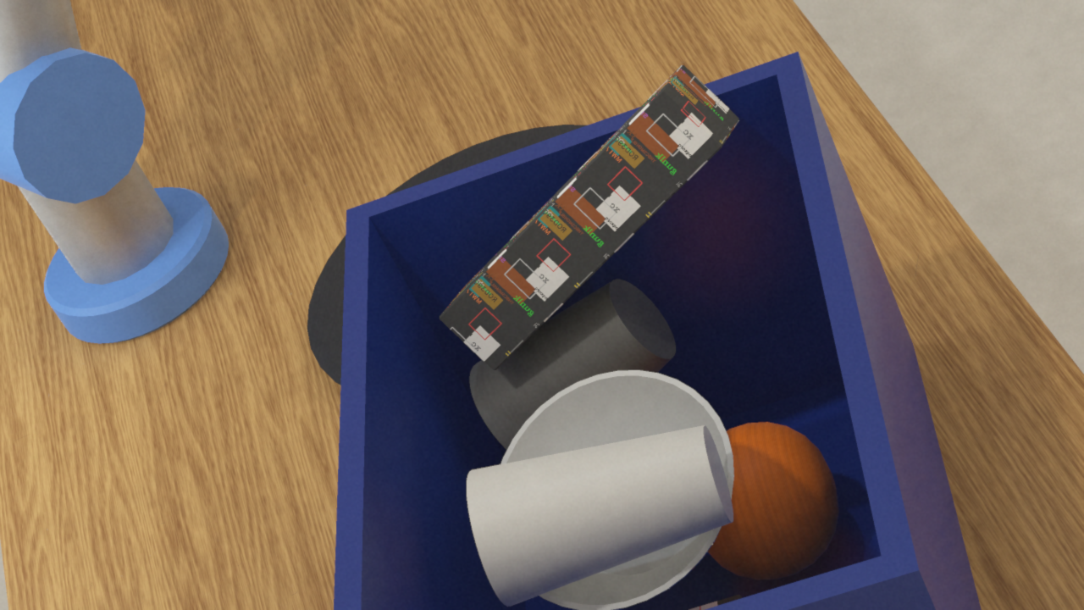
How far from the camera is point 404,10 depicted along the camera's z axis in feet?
6.184

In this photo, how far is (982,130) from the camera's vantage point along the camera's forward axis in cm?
281.0

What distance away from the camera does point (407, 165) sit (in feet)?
5.644

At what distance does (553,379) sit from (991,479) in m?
0.242

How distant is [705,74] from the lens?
166.2cm

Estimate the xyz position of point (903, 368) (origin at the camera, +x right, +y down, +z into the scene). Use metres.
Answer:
(0.188, 0.033, 1.237)

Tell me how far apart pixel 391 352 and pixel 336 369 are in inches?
12.17

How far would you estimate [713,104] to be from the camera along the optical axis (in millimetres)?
1217

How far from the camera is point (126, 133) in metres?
1.628

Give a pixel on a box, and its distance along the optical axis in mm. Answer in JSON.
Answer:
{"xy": [590, 217], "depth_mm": 1215}

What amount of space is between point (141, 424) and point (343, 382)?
459 mm

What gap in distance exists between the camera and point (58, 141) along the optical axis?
1594 millimetres

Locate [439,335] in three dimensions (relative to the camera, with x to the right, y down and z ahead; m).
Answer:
(-0.058, 0.017, 1.343)

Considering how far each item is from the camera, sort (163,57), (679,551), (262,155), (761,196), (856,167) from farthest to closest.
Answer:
(163,57), (262,155), (856,167), (761,196), (679,551)

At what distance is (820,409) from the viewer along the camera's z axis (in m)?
1.367

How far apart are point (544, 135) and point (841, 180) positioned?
440mm

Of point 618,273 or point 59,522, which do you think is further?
point 59,522

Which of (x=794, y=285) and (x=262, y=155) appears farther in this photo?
(x=262, y=155)
